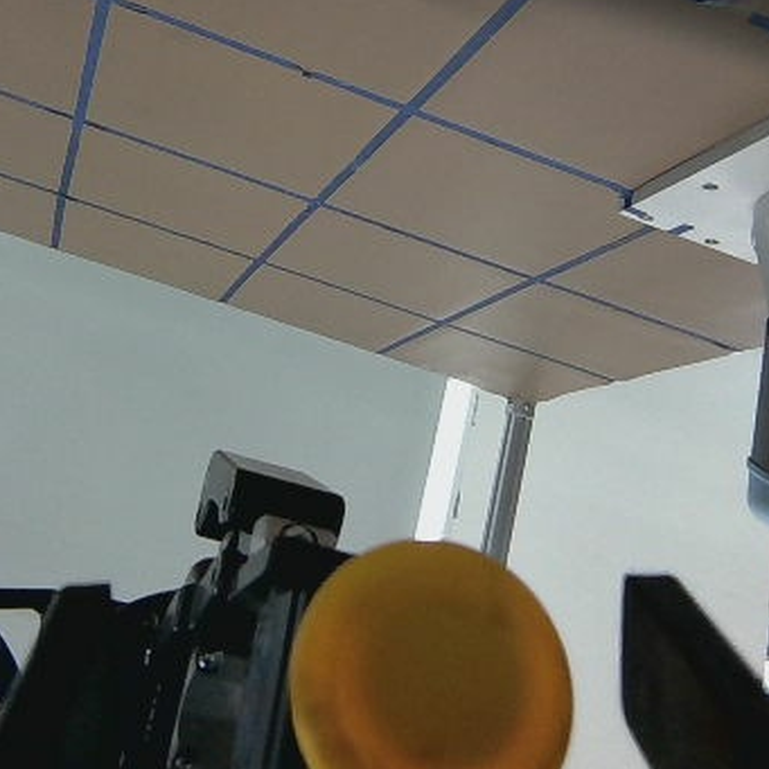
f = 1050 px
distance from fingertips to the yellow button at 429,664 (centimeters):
1.9
